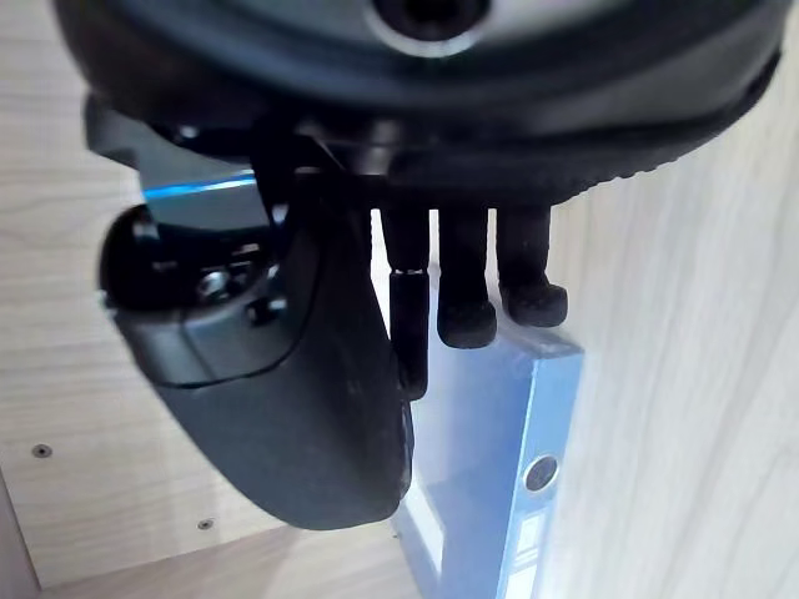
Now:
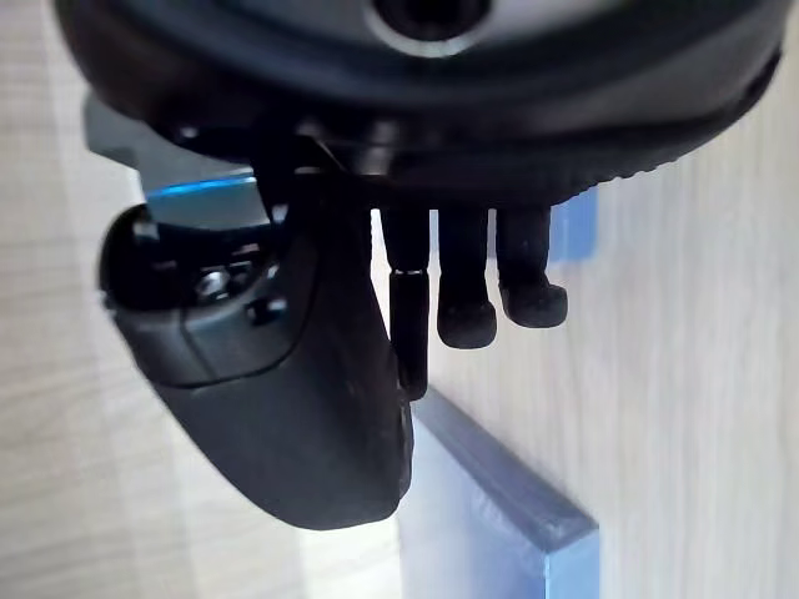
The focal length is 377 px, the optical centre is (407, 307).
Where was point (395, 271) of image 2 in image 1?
on the gripper
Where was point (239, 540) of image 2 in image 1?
hidden
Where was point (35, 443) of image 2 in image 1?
[57, 245]
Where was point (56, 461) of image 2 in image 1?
[77, 265]
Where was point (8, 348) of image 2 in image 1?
[32, 144]
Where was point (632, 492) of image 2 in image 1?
[621, 318]
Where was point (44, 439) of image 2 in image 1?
[66, 243]
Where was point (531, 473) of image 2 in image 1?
hidden
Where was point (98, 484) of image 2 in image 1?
hidden
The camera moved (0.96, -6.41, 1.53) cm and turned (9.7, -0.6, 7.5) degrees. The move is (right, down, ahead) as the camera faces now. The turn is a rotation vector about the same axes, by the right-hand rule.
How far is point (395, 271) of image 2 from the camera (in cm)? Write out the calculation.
In image 1: it moves with the camera, so can't triangulate
Estimated depth ≈ 13.4 cm
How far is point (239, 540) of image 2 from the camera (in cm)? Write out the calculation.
In image 1: hidden, so can't triangulate
Estimated depth ≈ 32.9 cm
